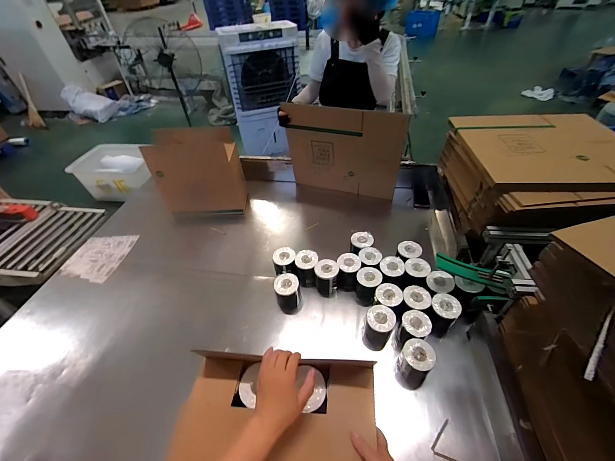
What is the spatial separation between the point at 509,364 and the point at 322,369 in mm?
547

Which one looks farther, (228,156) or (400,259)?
(228,156)

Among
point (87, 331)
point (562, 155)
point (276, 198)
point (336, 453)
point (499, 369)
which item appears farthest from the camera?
point (276, 198)

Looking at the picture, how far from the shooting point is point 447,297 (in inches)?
38.46

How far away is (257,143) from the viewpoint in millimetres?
2672

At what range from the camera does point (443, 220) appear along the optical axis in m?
1.21

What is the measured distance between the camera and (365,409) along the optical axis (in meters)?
0.56

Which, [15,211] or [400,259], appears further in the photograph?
[15,211]

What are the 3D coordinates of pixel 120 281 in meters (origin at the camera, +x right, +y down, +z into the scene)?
(-0.838, 0.230, 1.233)

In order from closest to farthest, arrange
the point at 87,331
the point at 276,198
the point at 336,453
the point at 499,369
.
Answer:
the point at 336,453 → the point at 499,369 → the point at 87,331 → the point at 276,198

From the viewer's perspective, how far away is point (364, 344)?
1.05 meters

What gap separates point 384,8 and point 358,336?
1217 millimetres

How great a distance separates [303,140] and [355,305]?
2.664ft

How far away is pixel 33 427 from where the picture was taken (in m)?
0.85

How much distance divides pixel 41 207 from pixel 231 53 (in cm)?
175.0

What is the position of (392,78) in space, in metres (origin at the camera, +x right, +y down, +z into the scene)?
(0.338, -0.603, 1.091)

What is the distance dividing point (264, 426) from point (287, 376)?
3.25 inches

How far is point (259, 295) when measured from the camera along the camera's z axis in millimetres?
1117

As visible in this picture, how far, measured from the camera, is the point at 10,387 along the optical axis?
0.94 m

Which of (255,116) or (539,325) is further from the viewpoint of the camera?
(255,116)

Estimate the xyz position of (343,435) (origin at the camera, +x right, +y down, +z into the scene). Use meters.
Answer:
(0.069, 0.397, 0.532)

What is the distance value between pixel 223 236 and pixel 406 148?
1672 millimetres

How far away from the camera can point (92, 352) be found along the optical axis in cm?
101.9
